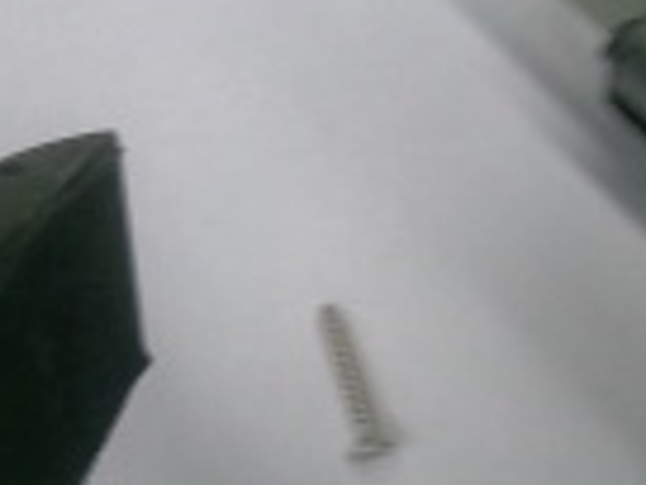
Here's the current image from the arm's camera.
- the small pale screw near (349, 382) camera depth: 6.2 in
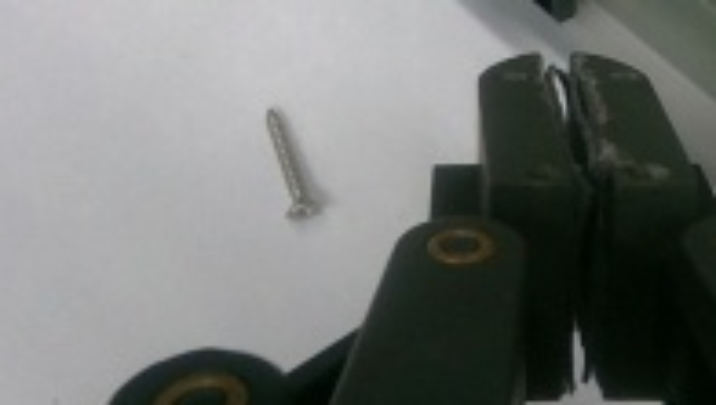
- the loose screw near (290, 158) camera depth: 6.6 in
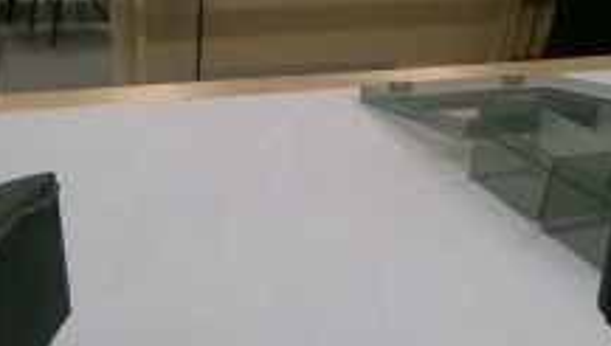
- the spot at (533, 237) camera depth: 12.9 in
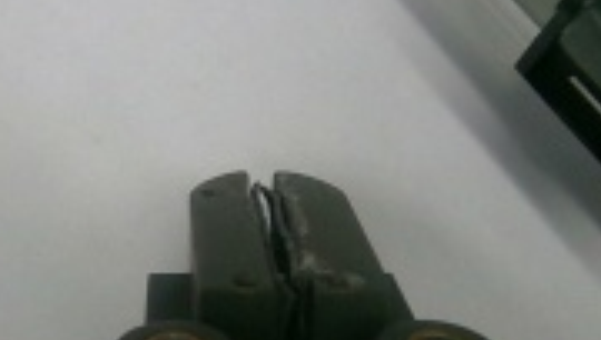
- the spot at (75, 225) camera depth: 4.4 in
